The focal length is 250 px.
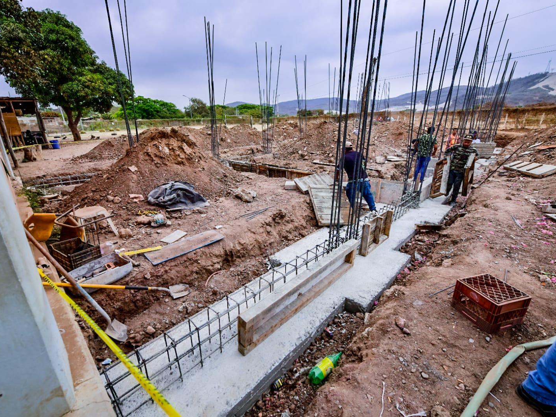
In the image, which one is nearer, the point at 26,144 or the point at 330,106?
the point at 26,144

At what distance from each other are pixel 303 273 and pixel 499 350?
207 cm

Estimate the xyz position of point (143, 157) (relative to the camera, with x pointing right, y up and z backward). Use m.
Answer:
(-4.24, 1.60, -7.74)

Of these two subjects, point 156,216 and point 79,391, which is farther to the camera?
point 156,216

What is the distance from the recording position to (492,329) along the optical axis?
2.65 metres

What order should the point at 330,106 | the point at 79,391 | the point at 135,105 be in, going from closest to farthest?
1. the point at 79,391
2. the point at 330,106
3. the point at 135,105

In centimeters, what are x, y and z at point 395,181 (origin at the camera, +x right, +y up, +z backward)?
(343, 79, -743)

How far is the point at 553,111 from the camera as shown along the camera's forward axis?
19502mm

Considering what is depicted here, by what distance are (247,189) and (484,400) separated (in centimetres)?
657

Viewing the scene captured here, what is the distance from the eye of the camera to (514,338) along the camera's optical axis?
2626mm

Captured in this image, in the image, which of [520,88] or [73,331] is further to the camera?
[520,88]

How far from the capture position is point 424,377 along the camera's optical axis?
2281mm

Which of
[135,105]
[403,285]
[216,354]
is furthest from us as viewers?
[135,105]

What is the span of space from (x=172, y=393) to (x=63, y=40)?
19008 millimetres

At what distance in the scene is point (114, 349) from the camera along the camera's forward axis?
172 centimetres

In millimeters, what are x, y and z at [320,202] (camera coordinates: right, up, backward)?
(1162, 173, -6914)

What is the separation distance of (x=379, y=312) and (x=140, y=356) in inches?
107

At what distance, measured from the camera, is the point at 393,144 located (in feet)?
56.0

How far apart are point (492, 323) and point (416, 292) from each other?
0.86 metres

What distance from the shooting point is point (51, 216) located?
10.8ft

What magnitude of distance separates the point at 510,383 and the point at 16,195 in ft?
30.8

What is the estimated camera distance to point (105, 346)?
11.3ft

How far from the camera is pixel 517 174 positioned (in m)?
9.12
